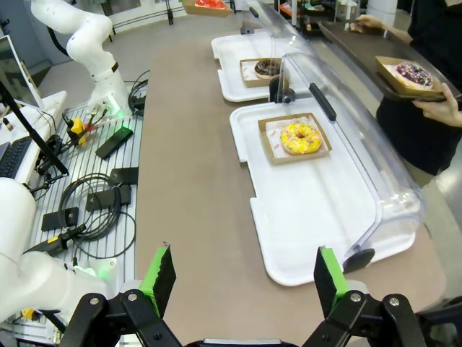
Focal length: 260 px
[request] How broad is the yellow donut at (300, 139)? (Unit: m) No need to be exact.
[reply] 0.09 m
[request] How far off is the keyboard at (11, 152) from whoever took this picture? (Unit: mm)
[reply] 837 mm
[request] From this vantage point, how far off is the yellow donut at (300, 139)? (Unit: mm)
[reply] 575 mm
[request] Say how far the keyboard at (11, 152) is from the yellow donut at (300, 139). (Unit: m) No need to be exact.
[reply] 1.13 m
